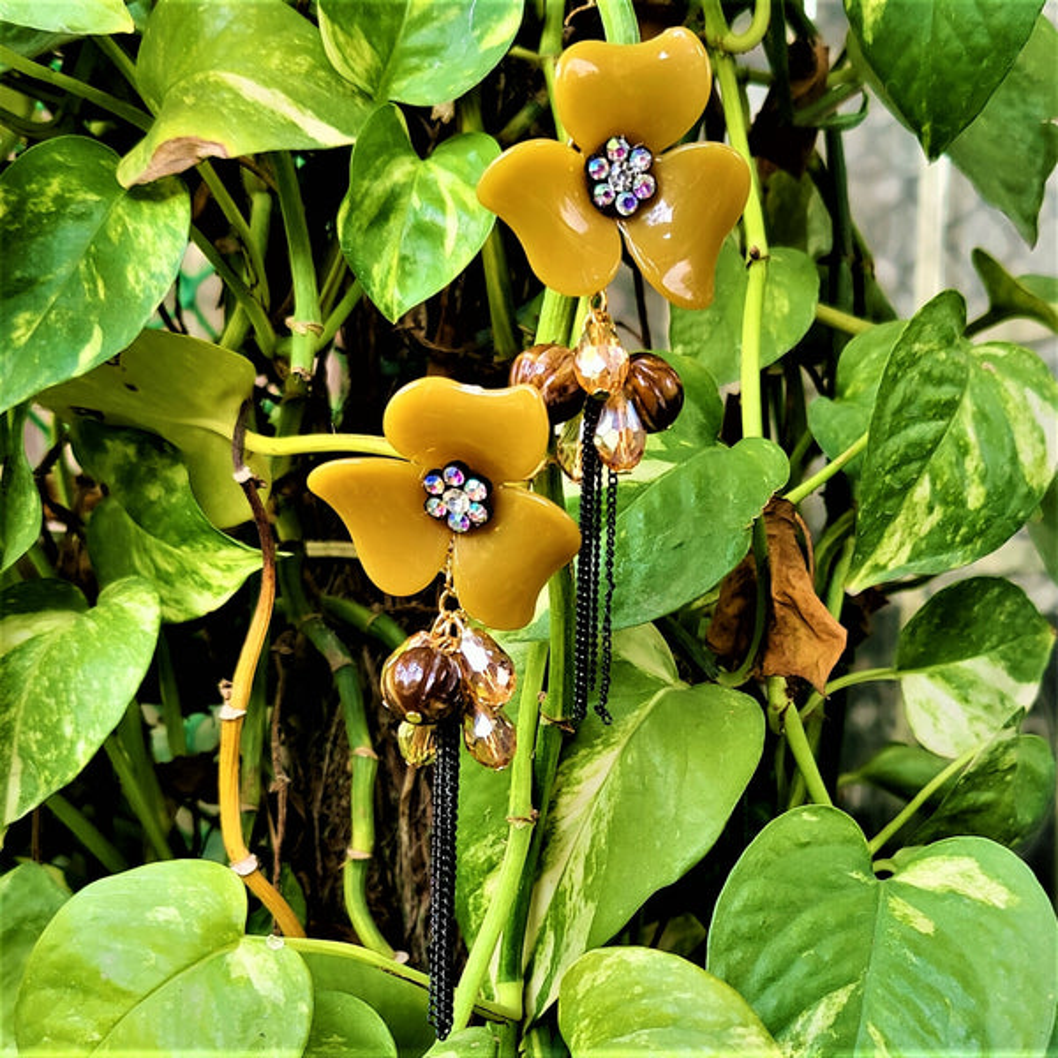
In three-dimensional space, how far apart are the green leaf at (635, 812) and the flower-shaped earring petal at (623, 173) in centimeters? 11.7 centimeters
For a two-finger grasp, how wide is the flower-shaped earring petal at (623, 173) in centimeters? 4.1 centimeters
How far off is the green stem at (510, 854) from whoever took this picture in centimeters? 28.5 centimeters
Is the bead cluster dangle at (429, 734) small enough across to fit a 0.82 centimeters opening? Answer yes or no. no
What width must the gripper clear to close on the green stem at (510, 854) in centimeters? 0.4 centimeters
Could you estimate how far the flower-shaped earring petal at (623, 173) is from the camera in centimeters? 25.0 centimeters
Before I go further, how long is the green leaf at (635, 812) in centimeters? 6.8 centimeters
